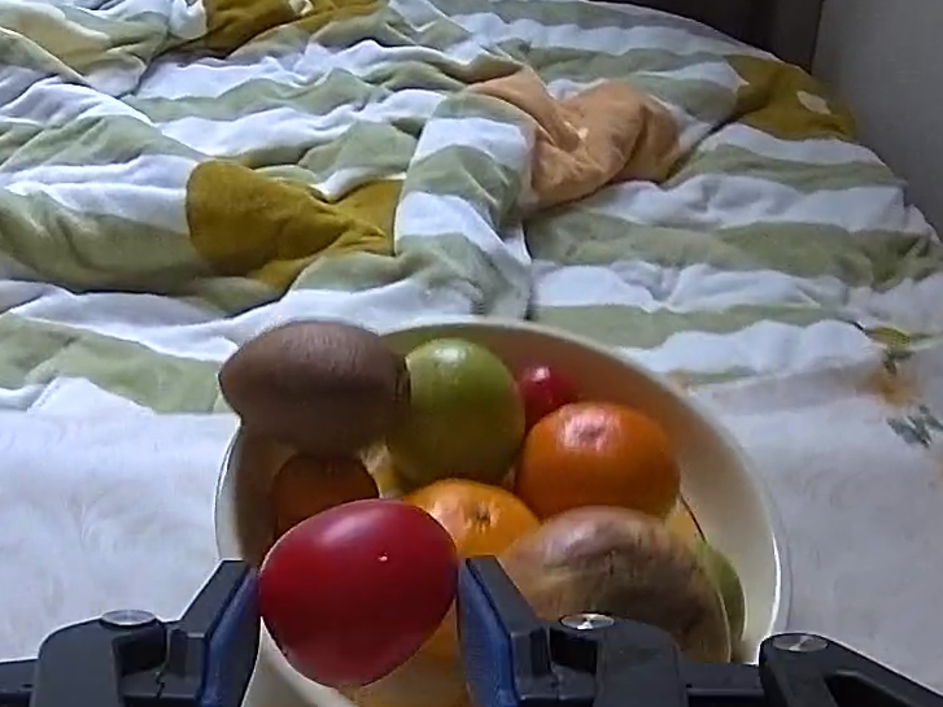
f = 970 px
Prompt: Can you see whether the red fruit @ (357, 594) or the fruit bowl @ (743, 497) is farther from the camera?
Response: the fruit bowl

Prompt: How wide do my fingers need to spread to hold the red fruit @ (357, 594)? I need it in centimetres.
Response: approximately 3.1 centimetres

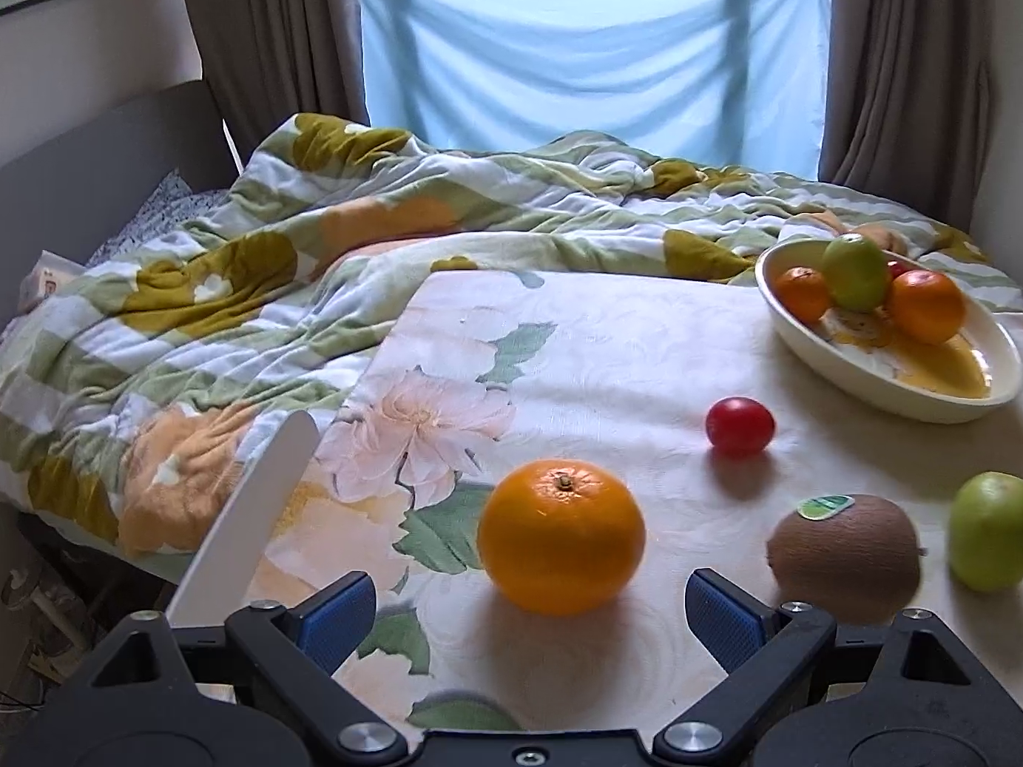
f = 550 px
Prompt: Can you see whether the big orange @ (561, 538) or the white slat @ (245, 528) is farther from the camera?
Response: the white slat

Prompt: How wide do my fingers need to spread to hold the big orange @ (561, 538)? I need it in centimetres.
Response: approximately 5.6 centimetres

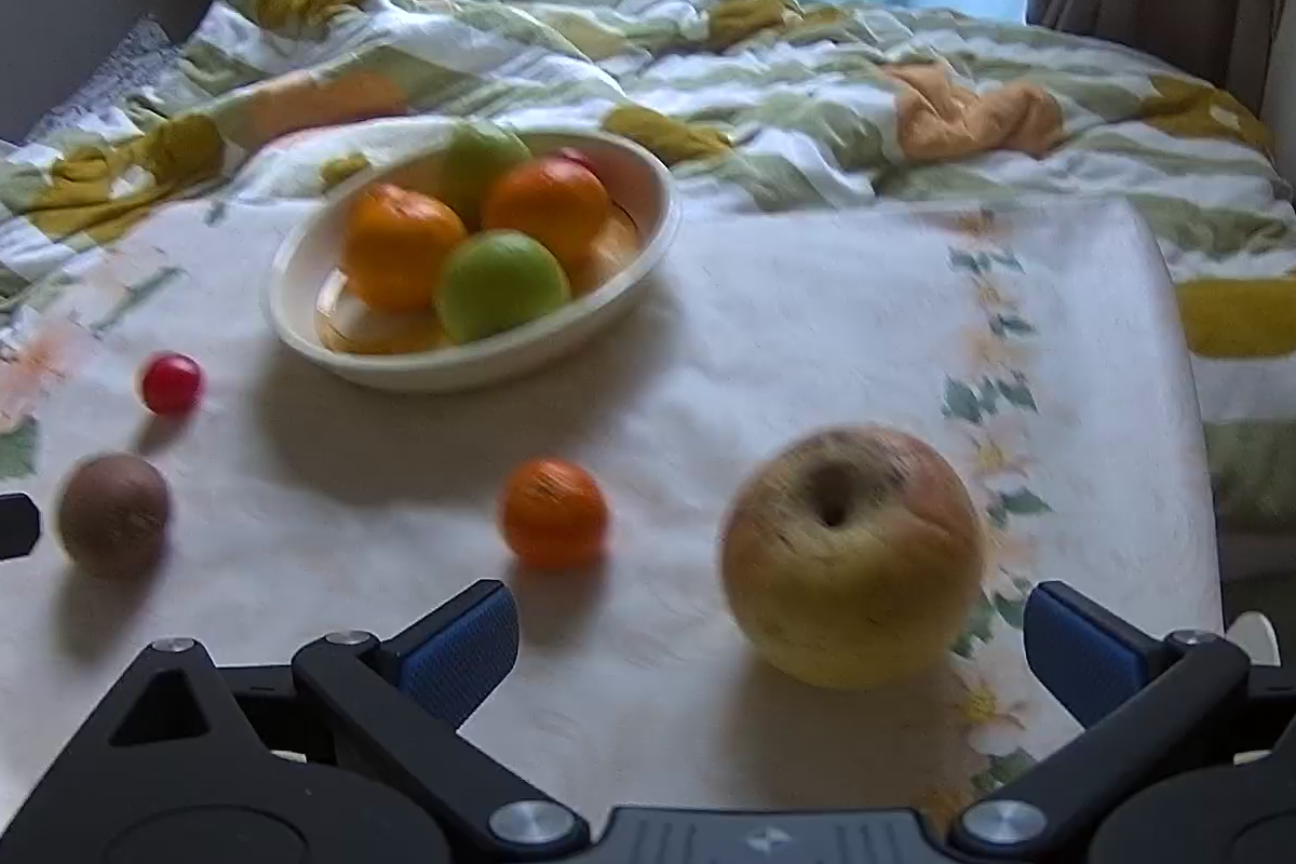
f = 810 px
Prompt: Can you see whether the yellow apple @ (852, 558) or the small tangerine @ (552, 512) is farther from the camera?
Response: the small tangerine

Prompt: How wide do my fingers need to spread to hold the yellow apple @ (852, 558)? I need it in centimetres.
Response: approximately 6.6 centimetres

